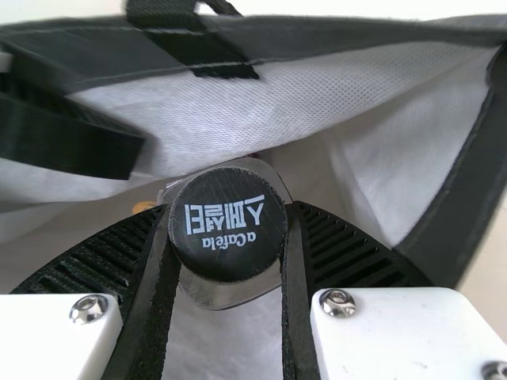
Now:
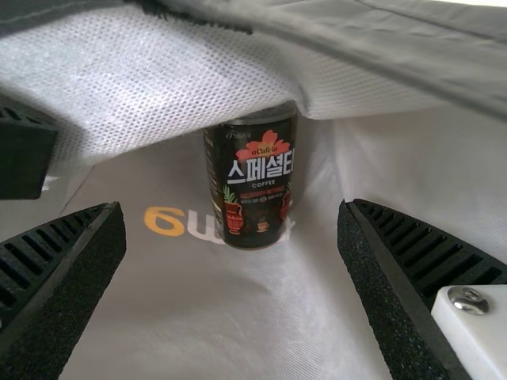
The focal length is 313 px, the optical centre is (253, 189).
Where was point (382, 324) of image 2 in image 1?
on the gripper
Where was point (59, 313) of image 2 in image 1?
on the gripper
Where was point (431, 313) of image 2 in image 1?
on the gripper
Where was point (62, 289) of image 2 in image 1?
on the gripper
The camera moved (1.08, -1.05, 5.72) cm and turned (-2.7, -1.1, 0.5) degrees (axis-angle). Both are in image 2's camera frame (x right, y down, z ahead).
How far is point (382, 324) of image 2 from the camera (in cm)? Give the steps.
Same point in image 1: it moves with the camera, so can't triangulate
Depth ≈ 7.9 cm
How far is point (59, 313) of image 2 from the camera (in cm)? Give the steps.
Same point in image 1: it moves with the camera, so can't triangulate
Depth ≈ 7.2 cm
